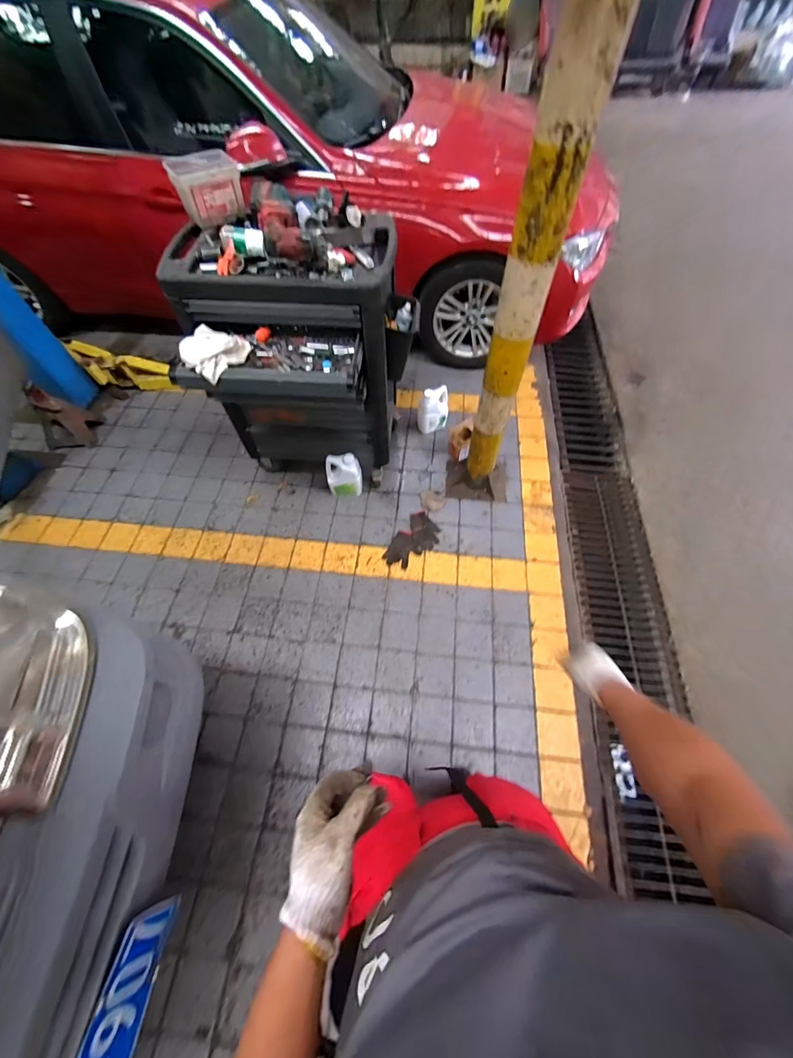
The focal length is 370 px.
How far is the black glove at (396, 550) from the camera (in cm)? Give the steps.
Endpoints: (401, 530), (391, 567)
Real size ≈ 17.4 cm
Size in the image = √((401 - 391)² + (567 - 530)²) = 38 px
Distance from the camera = focal length · real size / size in the image = 370 · 17.4 / 38 = 169.4 cm
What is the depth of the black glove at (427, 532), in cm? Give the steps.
Endpoints: (422, 509), (422, 553)
Real size ≈ 20.6 cm
Size in the image = 553 - 509 = 44 px
Distance from the camera = focal length · real size / size in the image = 370 · 20.6 / 44 = 173.2 cm
